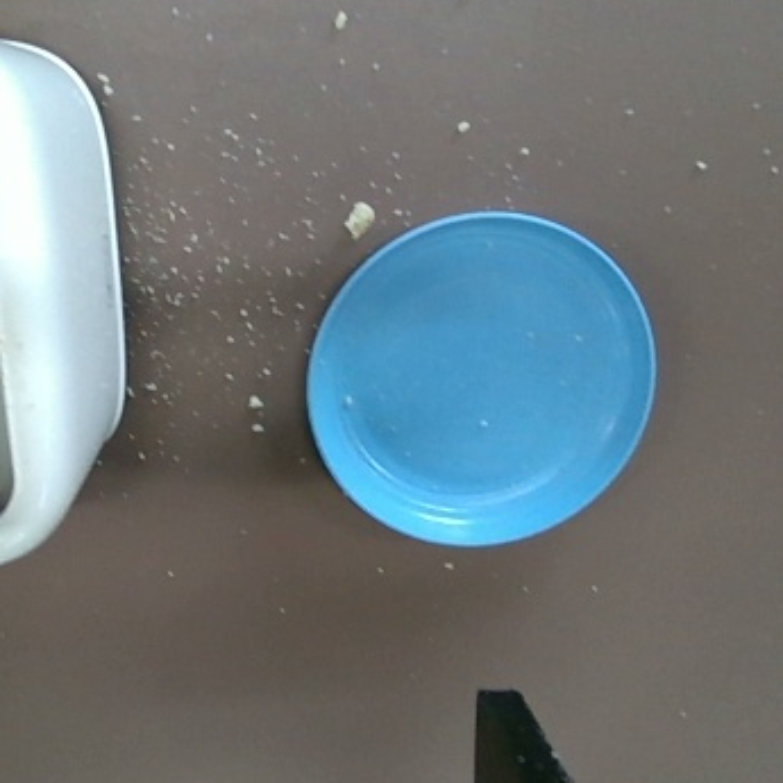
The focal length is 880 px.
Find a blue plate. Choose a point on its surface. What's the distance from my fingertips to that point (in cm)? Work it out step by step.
Where the fingertips would meet: pixel (219, 710), depth ≈ 16.4 cm
Blue plate: pixel (482, 368), depth ≈ 51.2 cm
Ahead = object depth - fingertip depth = 51.2 - 16.4 = 34.8 cm
Right of the fingertips ≈ 13.1 cm
Down from the fingertips ≈ -6.7 cm
Total distance = sqrt(ahead^2 + right^2 + down^2) = sqrt(34.8^2 + 13.1^2 + (-6.7)^2) = 37.8 cm
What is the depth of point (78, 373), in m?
0.381
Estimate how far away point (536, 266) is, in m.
0.489
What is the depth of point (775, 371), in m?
0.523
